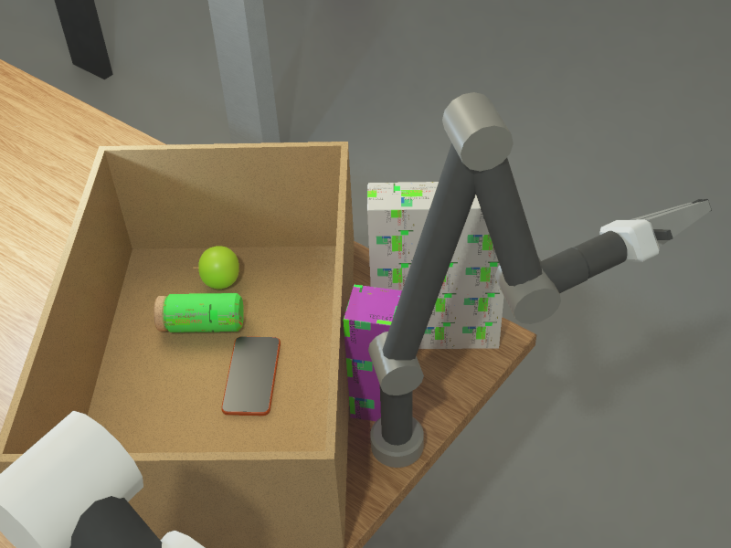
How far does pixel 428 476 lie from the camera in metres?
2.061

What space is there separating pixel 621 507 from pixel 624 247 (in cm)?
103.1

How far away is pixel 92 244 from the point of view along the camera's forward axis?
1.465 meters

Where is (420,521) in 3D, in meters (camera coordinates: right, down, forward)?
(0.114, 0.511, 1.985)

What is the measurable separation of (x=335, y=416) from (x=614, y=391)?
1.228 metres

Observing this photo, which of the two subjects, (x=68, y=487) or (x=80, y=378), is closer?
(x=68, y=487)

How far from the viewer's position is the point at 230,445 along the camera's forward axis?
138.1cm

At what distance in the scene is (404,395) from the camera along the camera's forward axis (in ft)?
4.127

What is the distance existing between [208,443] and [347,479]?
0.211 metres

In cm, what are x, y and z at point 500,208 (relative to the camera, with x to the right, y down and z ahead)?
(14.5, -7.1, 103.5)

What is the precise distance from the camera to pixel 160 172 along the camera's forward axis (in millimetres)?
1560

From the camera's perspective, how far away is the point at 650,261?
250.1 centimetres

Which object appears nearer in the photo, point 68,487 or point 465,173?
point 68,487

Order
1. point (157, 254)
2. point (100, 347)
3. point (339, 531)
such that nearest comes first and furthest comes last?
point (339, 531), point (100, 347), point (157, 254)

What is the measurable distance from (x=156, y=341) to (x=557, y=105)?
1.862 metres

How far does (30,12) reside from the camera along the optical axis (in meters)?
3.536

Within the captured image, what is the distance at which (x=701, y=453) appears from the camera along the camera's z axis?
2078 mm

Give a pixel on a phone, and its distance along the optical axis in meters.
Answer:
[251,376], 1.459 meters
